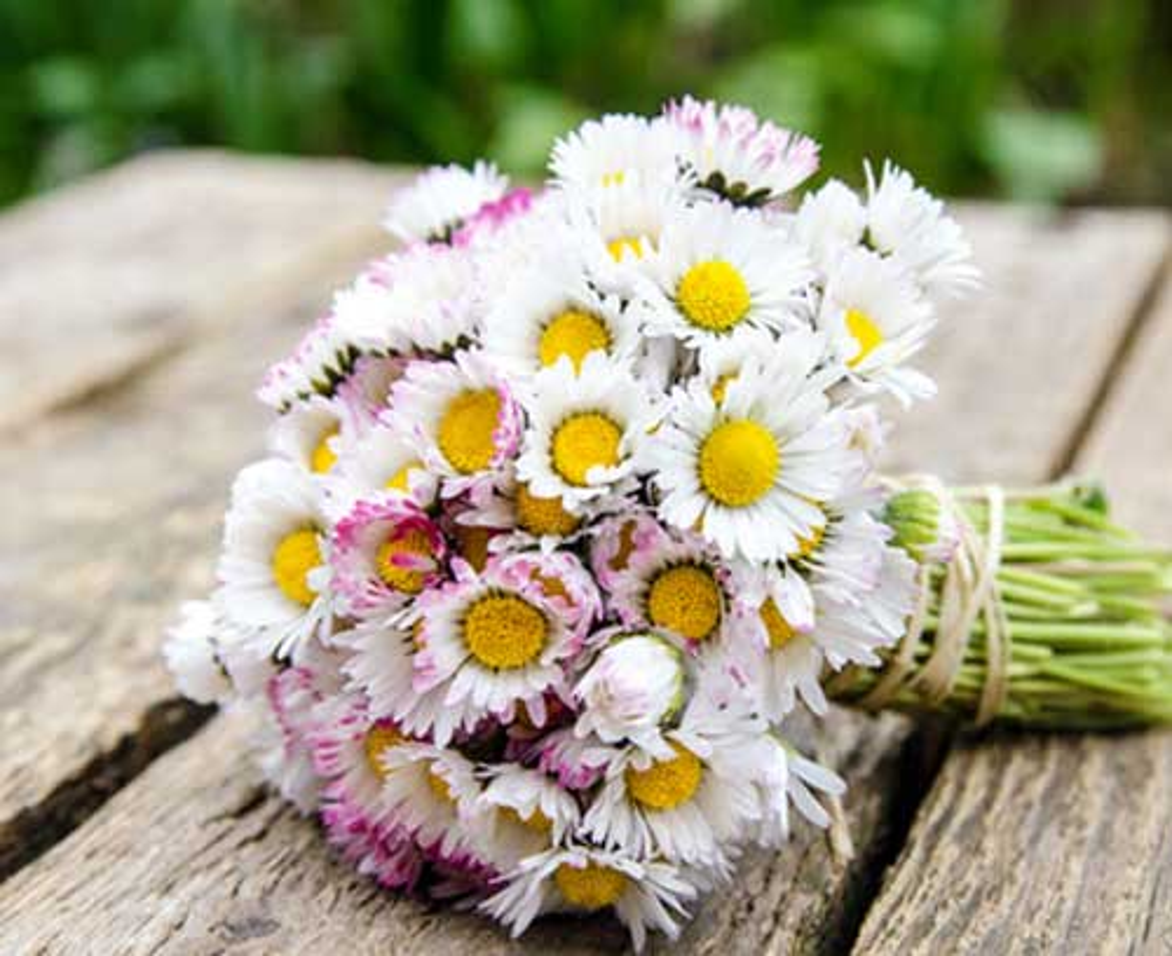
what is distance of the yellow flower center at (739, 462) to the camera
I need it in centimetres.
Approximately 32.4 cm.
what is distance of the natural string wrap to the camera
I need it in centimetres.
Approximately 37.1 cm.
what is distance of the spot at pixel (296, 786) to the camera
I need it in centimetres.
Approximately 36.2 cm.
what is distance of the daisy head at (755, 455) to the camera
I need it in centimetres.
Approximately 32.4 cm.
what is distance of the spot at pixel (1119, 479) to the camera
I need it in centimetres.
Approximately 49.3 cm.
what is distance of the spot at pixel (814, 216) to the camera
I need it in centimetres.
Approximately 34.9 cm.
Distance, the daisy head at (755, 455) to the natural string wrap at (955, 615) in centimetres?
Approximately 5.8 cm.
